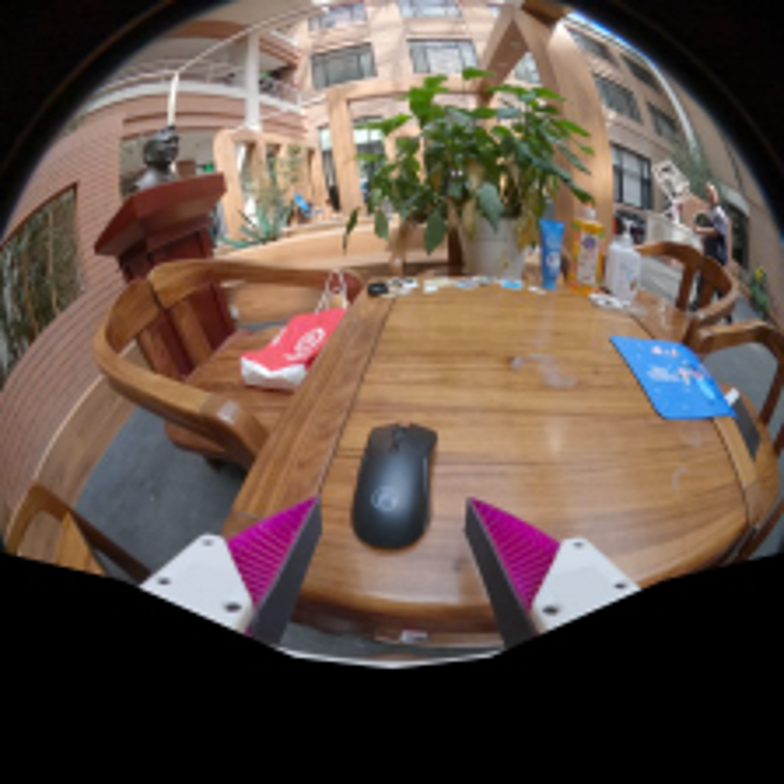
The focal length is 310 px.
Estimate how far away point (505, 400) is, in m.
0.327
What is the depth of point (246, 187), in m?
4.456
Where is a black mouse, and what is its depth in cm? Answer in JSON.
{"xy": [390, 509], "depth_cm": 20.9}
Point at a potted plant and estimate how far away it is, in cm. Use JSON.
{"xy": [488, 176], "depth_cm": 79.9}
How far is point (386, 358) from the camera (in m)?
0.416
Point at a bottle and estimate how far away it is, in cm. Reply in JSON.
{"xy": [586, 260], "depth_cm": 52.6}
